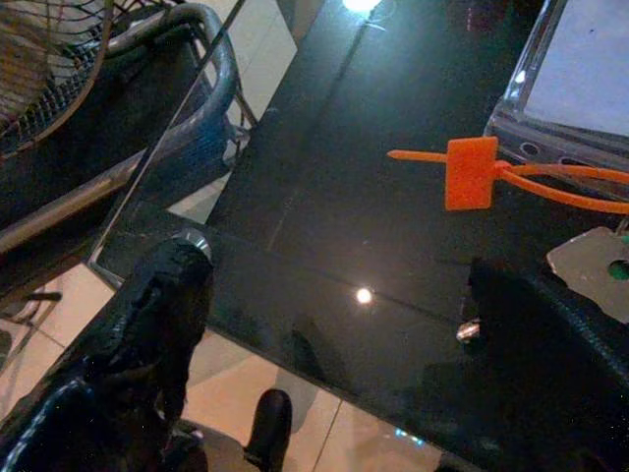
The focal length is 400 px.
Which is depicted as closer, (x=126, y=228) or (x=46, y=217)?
(x=126, y=228)

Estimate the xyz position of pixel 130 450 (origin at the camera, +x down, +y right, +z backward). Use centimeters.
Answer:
(3.6, -2.9, -6.4)

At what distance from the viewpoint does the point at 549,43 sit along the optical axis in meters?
0.128

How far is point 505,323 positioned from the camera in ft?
0.275

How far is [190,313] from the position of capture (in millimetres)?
83

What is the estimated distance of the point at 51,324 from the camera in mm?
928

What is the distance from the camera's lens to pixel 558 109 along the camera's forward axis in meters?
0.117

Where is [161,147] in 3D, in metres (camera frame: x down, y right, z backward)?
(-0.041, -0.073, -0.194)

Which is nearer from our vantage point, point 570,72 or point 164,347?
point 164,347

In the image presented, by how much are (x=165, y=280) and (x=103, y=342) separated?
0.062 ft

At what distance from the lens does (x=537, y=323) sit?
0.242ft

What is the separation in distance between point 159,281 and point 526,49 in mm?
135

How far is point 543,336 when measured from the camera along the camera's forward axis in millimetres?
72

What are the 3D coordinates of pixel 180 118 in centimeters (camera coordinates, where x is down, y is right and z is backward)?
(-5.7, -6.6, -20.0)

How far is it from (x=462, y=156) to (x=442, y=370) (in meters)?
0.066

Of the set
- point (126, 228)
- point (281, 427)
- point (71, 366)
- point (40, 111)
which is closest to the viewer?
point (71, 366)

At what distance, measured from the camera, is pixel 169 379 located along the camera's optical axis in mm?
73

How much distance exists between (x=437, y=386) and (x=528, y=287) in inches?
2.19

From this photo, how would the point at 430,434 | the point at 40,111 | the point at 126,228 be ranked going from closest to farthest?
the point at 430,434, the point at 126,228, the point at 40,111

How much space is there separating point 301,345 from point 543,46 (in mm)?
131

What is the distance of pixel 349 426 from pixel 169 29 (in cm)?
61.1

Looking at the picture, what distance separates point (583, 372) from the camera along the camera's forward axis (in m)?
0.062

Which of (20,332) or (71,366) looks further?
(20,332)
